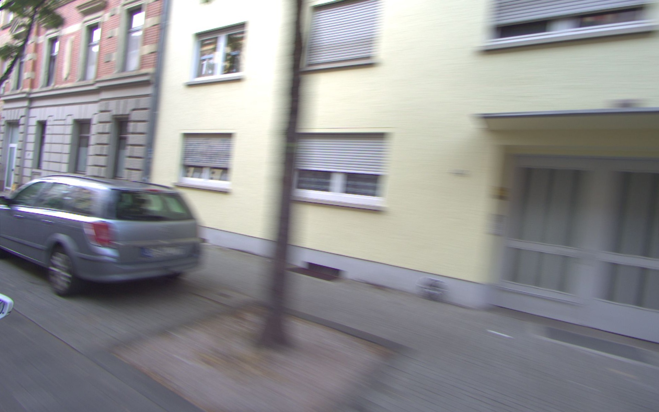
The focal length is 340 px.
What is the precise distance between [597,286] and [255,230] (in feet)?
22.0

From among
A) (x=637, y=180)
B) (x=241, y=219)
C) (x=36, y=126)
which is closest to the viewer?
(x=637, y=180)

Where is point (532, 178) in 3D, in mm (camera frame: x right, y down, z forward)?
(3405, -597, 5710)

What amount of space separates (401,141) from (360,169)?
1.01 meters

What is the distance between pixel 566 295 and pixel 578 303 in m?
0.19

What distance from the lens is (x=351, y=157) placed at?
7.07 m

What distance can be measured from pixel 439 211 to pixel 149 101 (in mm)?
9407

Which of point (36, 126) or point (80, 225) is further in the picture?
point (36, 126)

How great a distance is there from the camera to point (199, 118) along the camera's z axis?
9.48m

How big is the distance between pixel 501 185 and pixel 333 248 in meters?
3.36

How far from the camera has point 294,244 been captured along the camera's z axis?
3.22 meters

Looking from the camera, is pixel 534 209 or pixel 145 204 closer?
pixel 145 204

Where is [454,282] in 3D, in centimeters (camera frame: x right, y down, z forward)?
(212, 111, 584)

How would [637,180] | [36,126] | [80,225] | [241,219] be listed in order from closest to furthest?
[80,225] < [637,180] < [241,219] < [36,126]

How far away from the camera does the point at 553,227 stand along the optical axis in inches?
219

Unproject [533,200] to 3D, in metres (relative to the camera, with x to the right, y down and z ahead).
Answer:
(3.39, -0.24, 5.69)

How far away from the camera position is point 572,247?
5400 millimetres

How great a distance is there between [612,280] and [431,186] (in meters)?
3.02

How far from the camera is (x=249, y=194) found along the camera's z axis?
8.40 meters

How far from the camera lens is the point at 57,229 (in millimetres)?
4235

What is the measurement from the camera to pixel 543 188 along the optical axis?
18.5 ft

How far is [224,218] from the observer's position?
882 centimetres

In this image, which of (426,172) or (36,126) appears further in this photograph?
(36,126)
